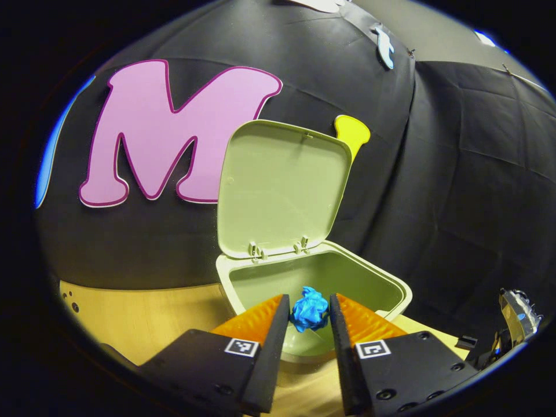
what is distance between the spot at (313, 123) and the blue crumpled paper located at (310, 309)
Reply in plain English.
Just about 15.5 inches.
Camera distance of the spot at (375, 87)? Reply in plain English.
The camera is 14.2 inches from the spot at (375, 87).
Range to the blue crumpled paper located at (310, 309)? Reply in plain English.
Maybe 4.2 inches.
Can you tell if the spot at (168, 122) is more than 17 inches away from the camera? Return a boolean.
false
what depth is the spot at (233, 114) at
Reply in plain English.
11.4 inches.
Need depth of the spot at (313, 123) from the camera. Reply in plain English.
I'd estimate 14.4 inches.
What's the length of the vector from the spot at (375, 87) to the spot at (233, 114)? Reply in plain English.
I get 15.8 inches.
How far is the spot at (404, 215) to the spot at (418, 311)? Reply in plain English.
~19.9 inches
